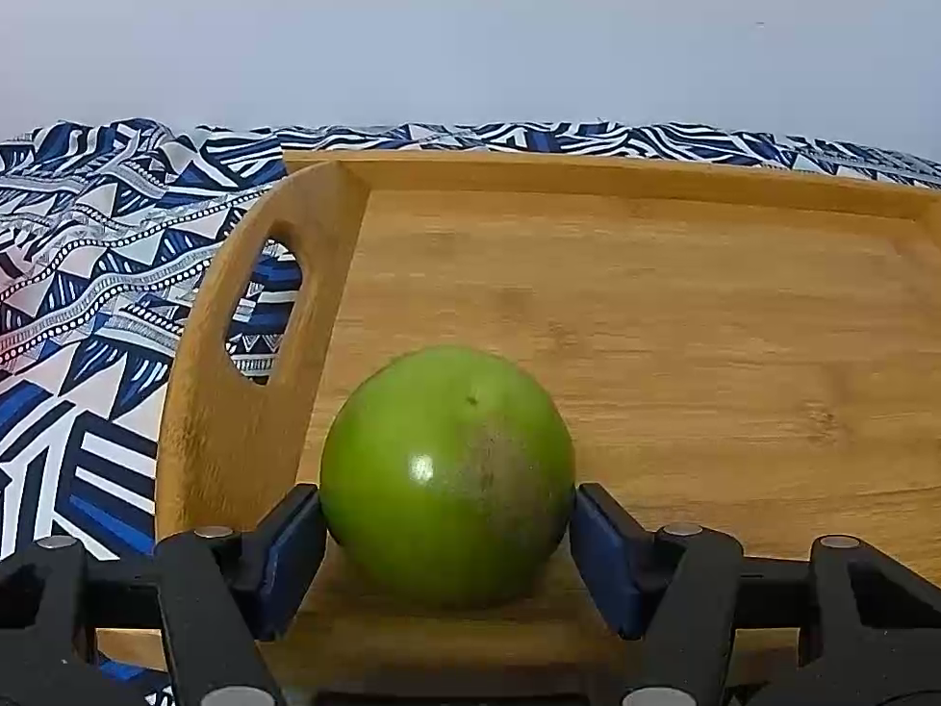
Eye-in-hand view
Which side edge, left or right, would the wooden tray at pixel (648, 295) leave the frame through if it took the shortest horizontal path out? right
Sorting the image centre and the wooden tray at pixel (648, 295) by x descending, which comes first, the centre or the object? the object
